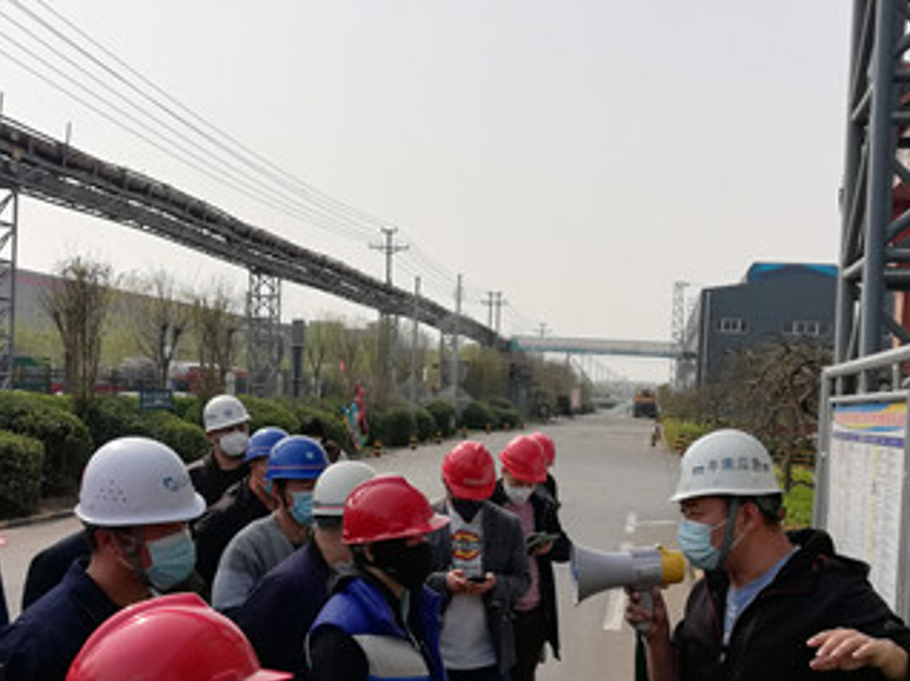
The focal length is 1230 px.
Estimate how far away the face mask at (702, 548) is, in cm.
292.0
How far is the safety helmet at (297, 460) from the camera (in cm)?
425.0
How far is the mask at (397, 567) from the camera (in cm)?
322.0
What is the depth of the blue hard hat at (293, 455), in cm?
425.0
